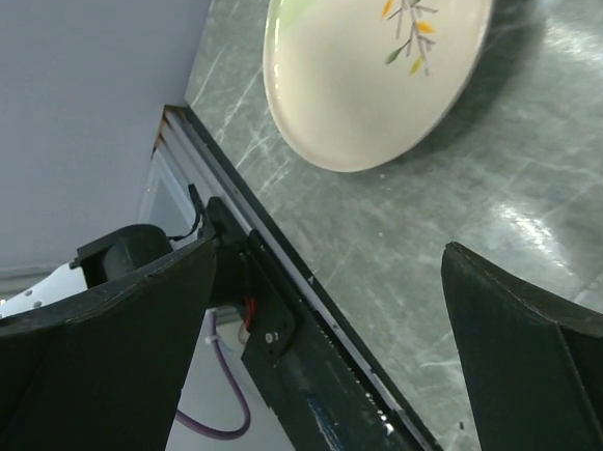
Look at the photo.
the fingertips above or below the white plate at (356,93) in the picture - Below.
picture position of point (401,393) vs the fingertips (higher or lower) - Lower.
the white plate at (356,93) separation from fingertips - 7 inches.
